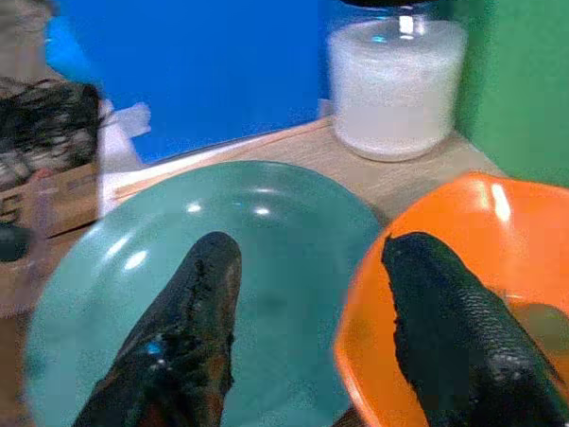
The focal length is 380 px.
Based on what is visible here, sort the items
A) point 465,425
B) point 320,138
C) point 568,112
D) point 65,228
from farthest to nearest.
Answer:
point 65,228
point 320,138
point 568,112
point 465,425

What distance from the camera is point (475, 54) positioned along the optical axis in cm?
26.7

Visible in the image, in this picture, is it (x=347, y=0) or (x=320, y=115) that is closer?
(x=347, y=0)

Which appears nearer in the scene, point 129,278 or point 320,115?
point 129,278

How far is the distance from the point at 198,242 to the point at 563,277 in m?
0.207

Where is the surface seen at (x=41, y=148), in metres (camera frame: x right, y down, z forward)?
(-0.565, -0.151, 0.890)

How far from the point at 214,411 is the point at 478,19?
0.287m

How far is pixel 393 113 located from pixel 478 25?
0.078 meters

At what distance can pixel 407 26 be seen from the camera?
0.831ft

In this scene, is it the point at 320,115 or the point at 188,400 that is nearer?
the point at 188,400

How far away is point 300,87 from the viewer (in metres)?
0.362

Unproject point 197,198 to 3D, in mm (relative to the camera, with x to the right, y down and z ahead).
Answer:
(-71, -12, 314)

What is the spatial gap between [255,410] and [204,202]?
0.534ft

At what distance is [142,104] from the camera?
34.6 cm

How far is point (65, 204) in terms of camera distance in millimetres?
751

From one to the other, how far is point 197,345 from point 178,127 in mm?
328

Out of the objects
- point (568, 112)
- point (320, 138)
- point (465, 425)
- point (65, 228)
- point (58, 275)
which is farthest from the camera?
point (65, 228)

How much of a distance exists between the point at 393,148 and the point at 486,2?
11.1cm

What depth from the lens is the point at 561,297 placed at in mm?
207

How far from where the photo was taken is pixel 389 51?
0.861 feet

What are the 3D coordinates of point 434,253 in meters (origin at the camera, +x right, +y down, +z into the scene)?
(0.033, 0.009, 0.084)

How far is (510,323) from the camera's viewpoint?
66mm

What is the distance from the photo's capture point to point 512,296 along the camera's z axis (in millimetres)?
217
